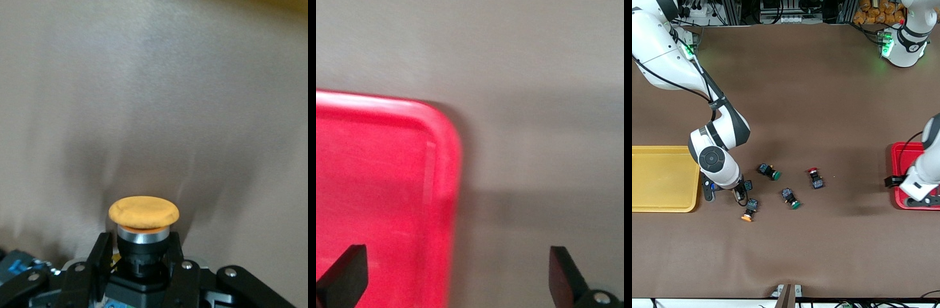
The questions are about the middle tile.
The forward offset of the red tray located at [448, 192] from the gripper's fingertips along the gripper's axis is 6.5 cm.
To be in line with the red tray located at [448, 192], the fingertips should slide 1.2 cm to the left.
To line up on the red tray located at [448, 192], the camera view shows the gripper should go up.
